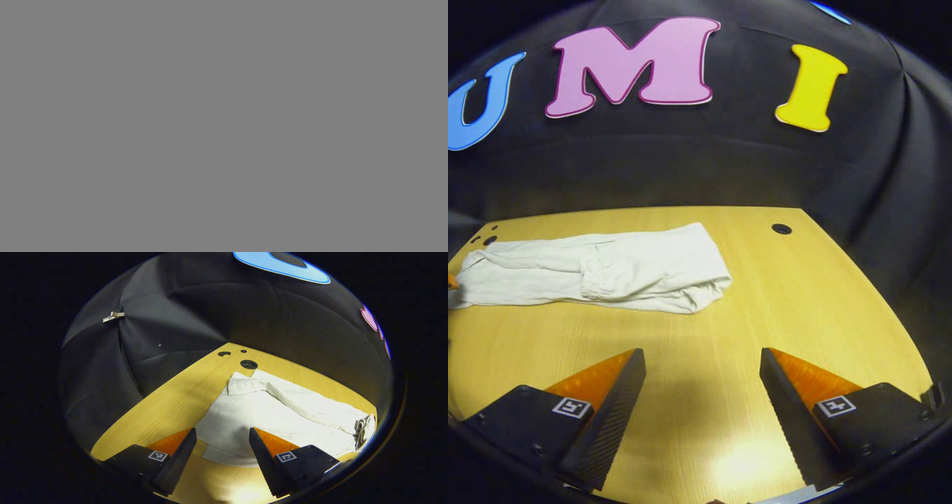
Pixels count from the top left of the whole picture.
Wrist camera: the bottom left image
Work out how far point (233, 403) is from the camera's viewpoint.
0.203 m.

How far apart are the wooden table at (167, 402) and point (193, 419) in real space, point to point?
0.066 m.

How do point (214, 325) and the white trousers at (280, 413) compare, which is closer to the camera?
The white trousers at (280, 413).

